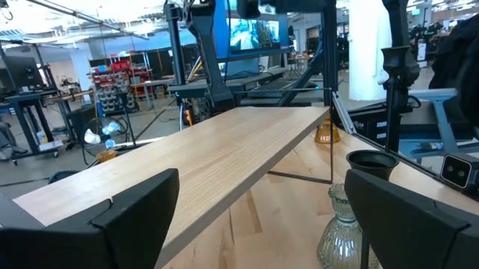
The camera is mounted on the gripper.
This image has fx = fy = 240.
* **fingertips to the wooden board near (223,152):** 166 mm
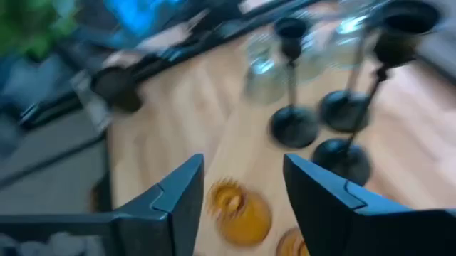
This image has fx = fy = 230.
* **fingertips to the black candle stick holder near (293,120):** 215 mm
